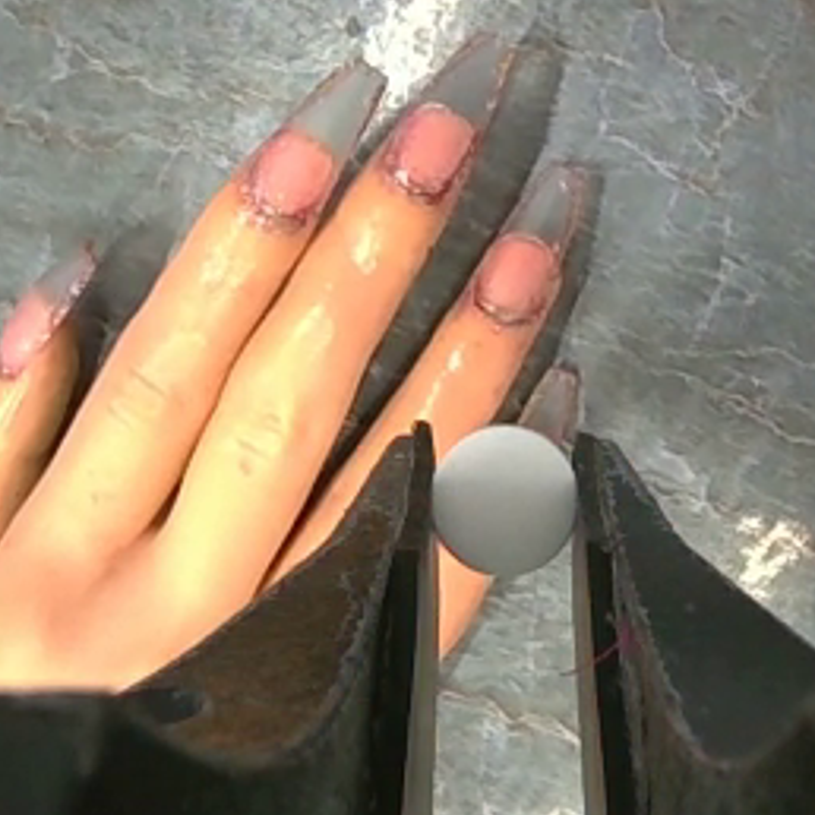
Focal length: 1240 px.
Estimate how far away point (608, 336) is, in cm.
18.5
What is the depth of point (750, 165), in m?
0.174
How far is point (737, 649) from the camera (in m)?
0.085
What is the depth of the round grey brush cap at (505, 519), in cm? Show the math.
Real size ≈ 1.7 cm
Opposite edges: (505, 428), (505, 576)
Size in the image = 576 - 428 = 148 px
Distance = focal length × real size / size in the image = 1240 × 1.7 / 148 = 14.2 cm
